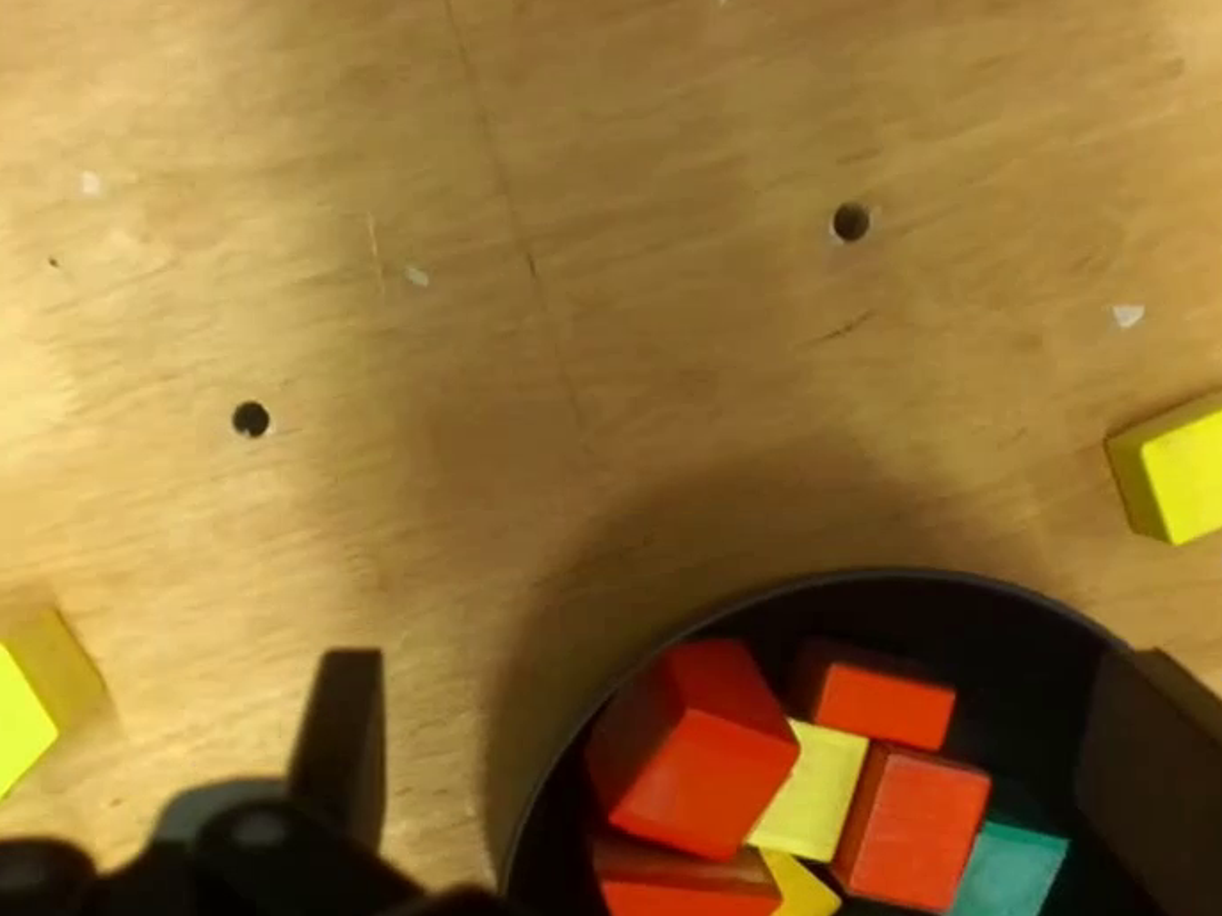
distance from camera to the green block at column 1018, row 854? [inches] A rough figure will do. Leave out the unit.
13
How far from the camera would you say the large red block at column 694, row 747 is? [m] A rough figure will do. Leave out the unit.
0.31
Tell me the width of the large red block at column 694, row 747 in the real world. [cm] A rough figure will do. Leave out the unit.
4
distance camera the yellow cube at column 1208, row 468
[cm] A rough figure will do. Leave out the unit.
32
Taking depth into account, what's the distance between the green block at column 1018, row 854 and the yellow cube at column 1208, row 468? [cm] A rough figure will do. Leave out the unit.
11
